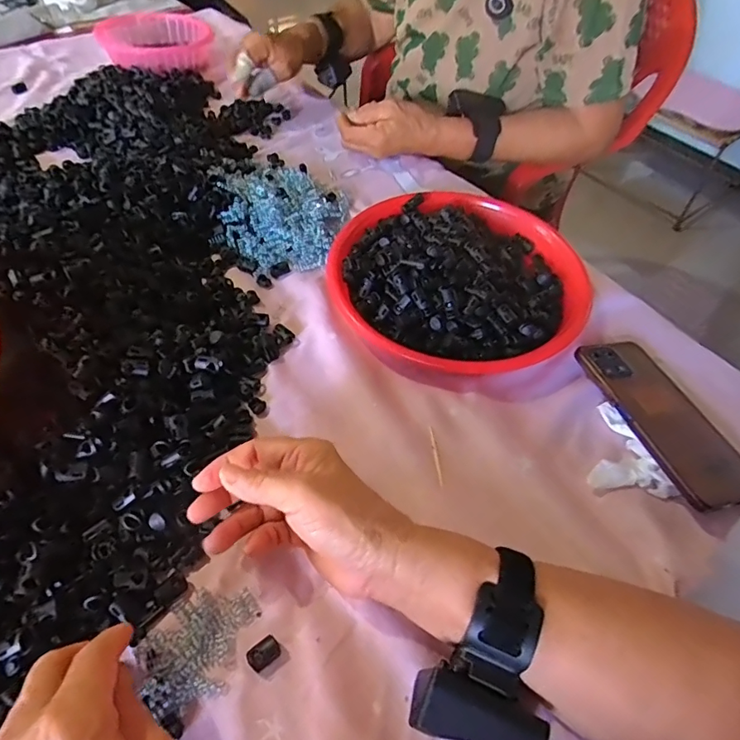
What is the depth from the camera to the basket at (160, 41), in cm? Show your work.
Edge pixels: (94, 38), (214, 38)
Actual size parallel to the image plane ≈ 19.2 cm
Size in pixels = 214 − 94 = 120 px
Focal length ≈ 490 px
Distance = focal length × actual size ÷ size in pixels = 490 × 19.2 ÷ 120 = 78.4 cm
